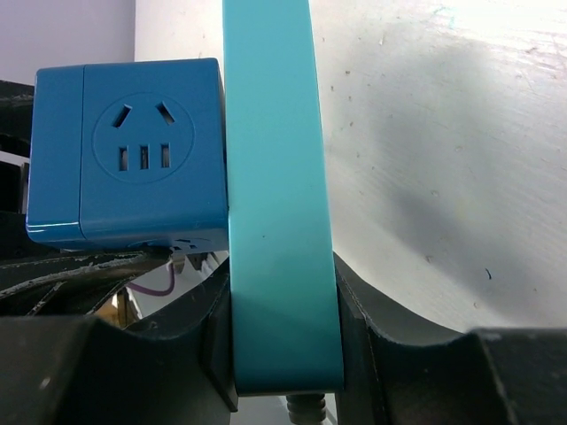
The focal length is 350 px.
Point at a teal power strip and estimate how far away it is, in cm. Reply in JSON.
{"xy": [286, 327], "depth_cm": 9.8}
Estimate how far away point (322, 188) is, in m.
0.107
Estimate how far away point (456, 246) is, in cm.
16.9
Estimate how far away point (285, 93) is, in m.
0.113
